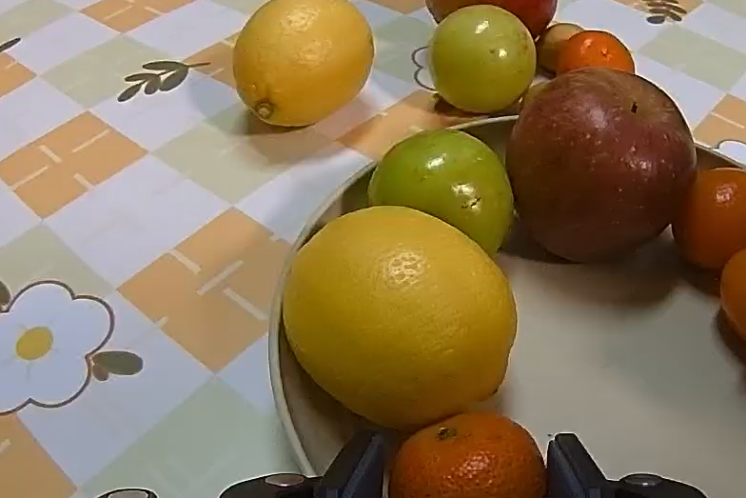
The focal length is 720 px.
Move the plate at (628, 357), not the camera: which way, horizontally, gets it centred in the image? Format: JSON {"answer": "left"}
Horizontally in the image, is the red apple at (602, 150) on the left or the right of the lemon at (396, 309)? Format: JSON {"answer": "right"}
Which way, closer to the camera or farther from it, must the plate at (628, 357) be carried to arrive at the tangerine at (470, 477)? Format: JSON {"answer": "closer"}
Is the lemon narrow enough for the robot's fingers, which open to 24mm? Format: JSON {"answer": false}
